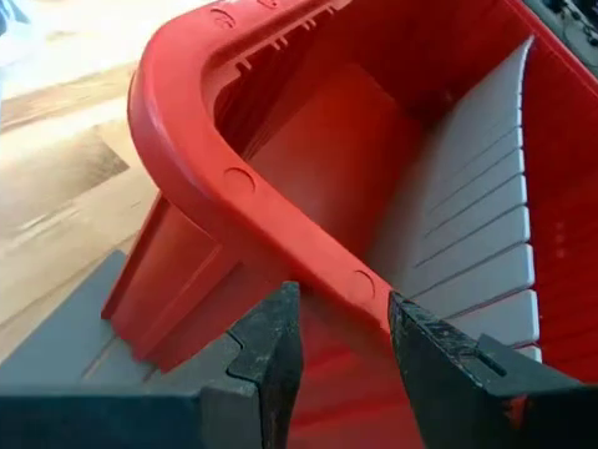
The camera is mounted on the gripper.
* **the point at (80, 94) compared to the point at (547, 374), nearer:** point at (547, 374)
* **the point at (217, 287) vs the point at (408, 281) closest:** point at (217, 287)
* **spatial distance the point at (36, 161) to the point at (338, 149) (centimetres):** 28.4
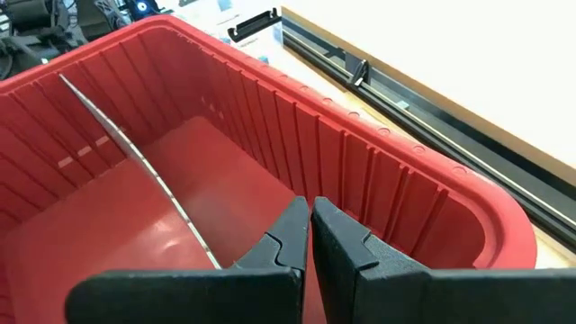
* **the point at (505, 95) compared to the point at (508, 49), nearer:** point at (505, 95)
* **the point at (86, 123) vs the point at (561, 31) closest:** point at (86, 123)
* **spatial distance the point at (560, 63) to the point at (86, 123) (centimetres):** 75.7
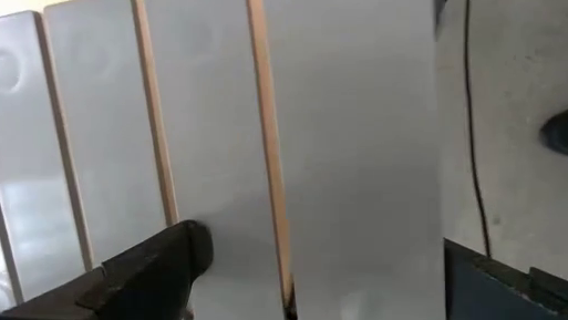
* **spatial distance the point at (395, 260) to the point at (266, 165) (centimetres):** 4.2
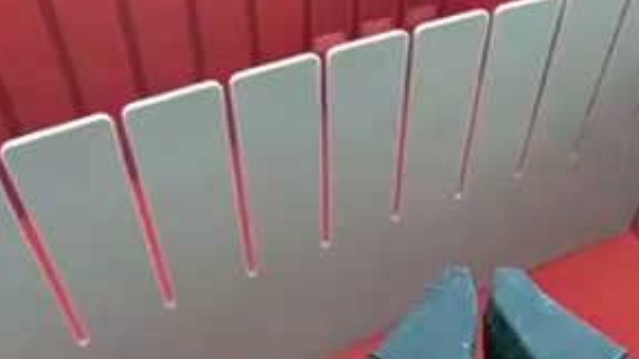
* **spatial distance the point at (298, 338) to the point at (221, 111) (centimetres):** 14.9
